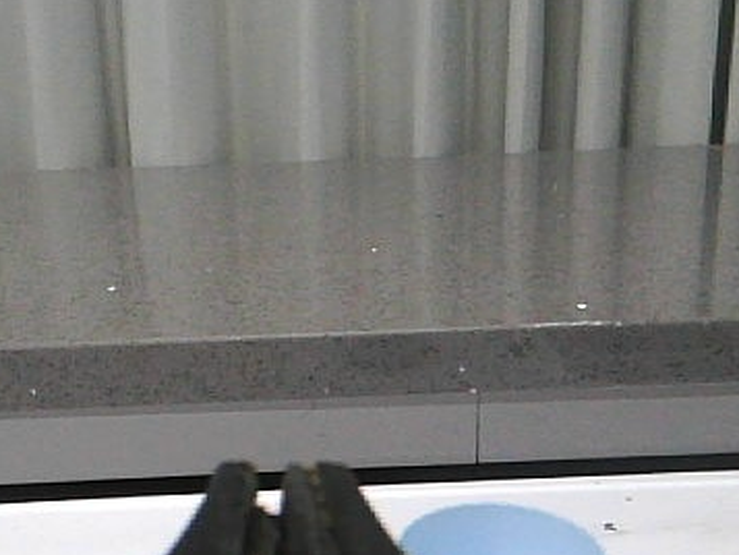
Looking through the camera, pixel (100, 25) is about 1.146 m away.
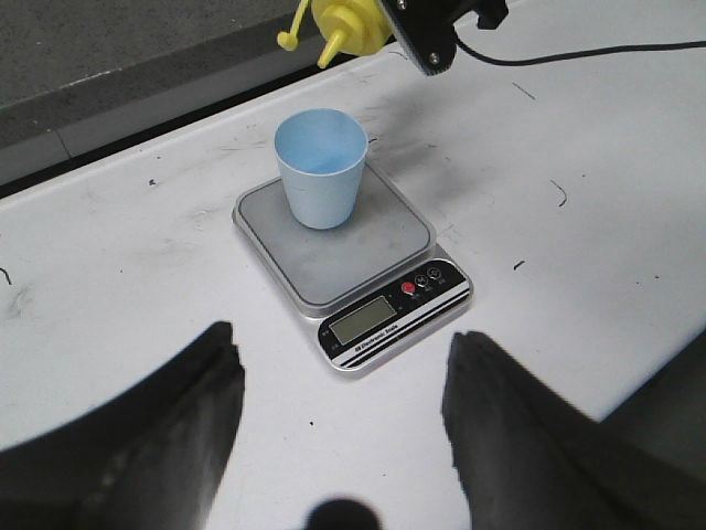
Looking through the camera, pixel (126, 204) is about 0.537 m away.
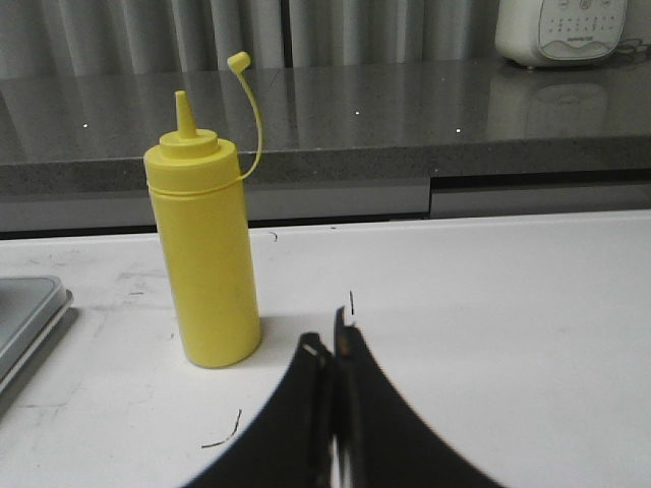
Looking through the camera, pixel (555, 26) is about 0.863 m away.
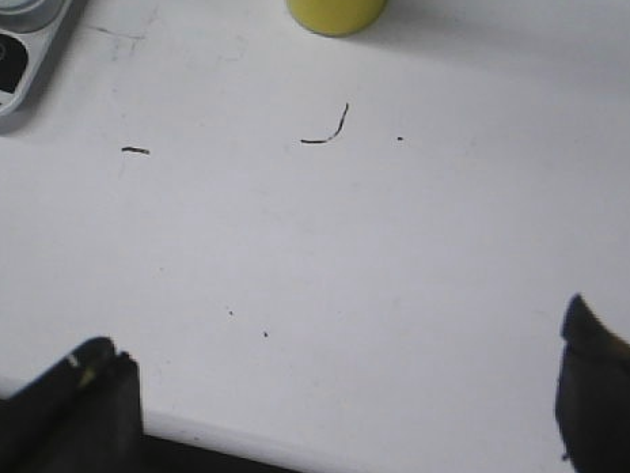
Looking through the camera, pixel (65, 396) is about 0.093 m away.
